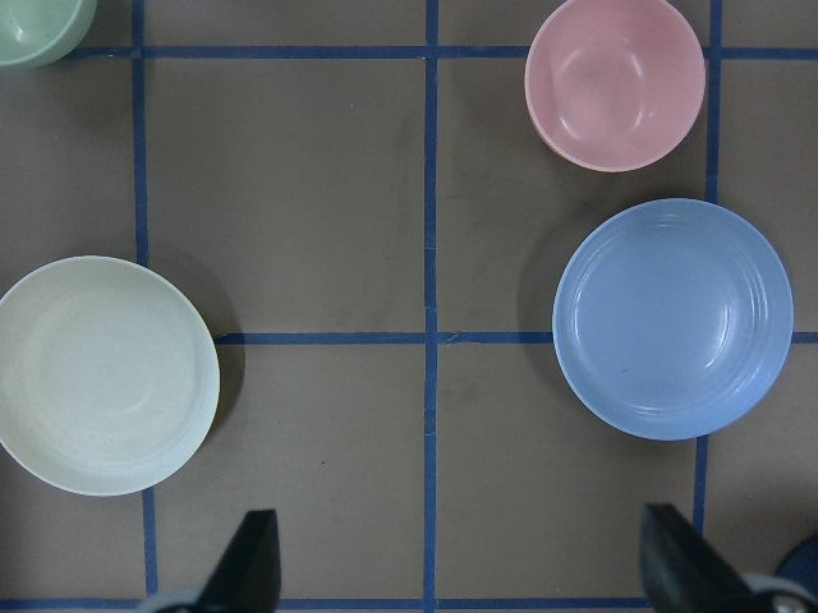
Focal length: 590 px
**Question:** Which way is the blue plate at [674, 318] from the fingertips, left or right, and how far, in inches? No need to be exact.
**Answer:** Should be 8 in to the right.

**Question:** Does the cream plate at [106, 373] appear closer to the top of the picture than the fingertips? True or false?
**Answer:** True.

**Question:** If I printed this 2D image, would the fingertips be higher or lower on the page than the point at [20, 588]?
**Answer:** The fingertips are higher in the 2D image.

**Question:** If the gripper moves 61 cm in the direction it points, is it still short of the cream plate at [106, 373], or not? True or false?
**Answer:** False

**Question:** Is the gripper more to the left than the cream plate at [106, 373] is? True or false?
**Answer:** False

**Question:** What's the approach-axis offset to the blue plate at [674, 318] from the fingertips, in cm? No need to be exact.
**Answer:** Around 35 cm to go.

